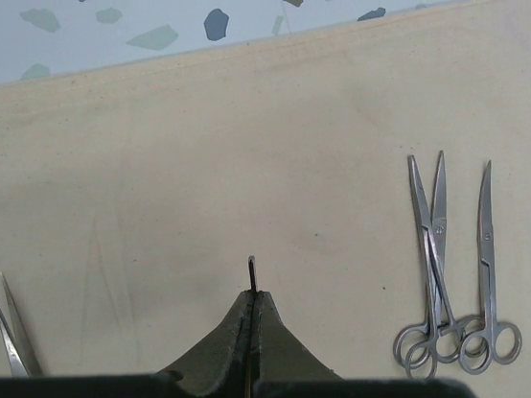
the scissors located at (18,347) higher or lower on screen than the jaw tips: Lower.
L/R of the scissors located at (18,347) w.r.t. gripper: Left.
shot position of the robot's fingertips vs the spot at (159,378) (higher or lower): Higher.
